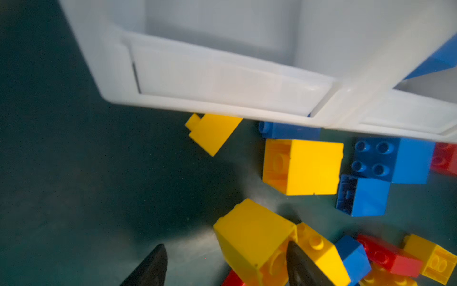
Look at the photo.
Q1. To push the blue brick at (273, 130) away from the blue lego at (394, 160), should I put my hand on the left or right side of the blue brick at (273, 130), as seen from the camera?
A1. Right.

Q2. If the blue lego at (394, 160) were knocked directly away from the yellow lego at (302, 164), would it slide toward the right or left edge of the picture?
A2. Right.

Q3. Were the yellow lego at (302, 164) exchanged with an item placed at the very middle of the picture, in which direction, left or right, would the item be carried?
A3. Right.

